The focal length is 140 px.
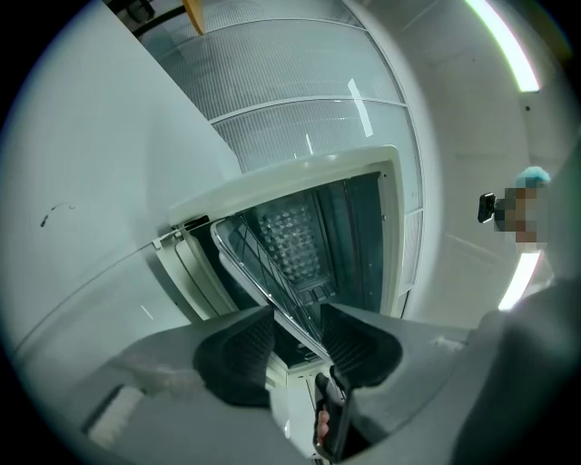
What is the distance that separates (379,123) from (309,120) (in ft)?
2.052

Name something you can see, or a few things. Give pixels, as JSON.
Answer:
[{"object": "wire rack", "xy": [271, 289]}]

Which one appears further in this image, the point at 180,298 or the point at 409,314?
the point at 409,314

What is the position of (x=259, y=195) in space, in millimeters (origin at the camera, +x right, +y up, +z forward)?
(-30, 33, 112)

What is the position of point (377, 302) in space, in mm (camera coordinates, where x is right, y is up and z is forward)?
(154, -126, 216)

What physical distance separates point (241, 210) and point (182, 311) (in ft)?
0.372

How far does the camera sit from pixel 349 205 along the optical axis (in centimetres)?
19.8

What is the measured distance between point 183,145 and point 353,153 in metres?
0.272

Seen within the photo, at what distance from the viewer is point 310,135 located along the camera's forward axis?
2.597ft

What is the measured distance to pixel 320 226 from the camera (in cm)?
37.2

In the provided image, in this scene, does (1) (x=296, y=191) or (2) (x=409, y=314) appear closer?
(1) (x=296, y=191)

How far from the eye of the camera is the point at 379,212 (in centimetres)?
15.2

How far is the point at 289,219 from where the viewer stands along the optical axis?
1.199ft

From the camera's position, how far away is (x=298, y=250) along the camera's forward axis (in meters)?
0.397

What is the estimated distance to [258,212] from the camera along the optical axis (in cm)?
34.5

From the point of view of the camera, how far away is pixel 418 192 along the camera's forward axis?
3.562 ft

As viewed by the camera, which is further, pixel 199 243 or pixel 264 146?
pixel 264 146

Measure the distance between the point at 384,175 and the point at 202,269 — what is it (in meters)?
0.217
